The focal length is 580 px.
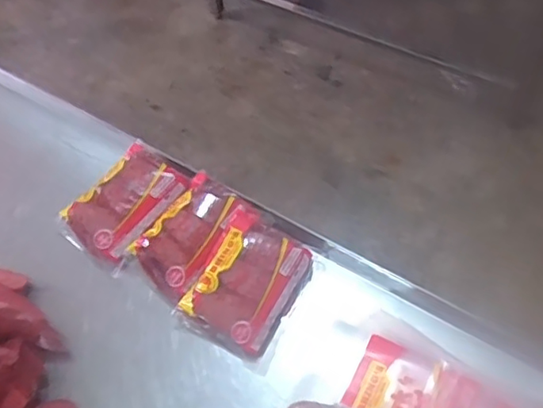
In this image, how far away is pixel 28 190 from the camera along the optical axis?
751mm

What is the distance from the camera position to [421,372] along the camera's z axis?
0.57m

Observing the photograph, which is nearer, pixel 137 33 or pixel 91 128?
pixel 91 128

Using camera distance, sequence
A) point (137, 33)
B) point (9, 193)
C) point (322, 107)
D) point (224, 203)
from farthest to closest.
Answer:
1. point (137, 33)
2. point (322, 107)
3. point (9, 193)
4. point (224, 203)

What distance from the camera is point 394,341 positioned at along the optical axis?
1.940 ft

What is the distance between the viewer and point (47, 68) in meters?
2.03

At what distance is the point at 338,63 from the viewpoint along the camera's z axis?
180.2cm

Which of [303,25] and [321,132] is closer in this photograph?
[321,132]

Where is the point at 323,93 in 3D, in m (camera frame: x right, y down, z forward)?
(0.158, -0.334, 1.763)

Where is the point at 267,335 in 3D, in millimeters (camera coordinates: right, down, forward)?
(-4, 136, 605)

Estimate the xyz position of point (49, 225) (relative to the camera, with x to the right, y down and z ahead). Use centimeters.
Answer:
(-27.0, 2.7, 71.3)

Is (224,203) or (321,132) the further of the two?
(321,132)

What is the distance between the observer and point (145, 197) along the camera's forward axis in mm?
675

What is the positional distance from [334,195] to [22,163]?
96.3 centimetres

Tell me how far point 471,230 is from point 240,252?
104.5 cm

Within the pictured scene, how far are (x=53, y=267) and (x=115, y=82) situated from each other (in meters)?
1.27

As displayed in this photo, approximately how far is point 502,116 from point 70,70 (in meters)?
1.35

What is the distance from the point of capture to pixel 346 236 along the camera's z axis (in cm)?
156.9

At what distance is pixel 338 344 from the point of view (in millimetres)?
601

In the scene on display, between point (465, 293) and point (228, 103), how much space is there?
0.85 metres

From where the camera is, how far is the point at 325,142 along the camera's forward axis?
64.88 inches

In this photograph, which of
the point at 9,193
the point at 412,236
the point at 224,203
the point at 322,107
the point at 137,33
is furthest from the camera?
the point at 137,33

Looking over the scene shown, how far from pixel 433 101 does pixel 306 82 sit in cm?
38.3
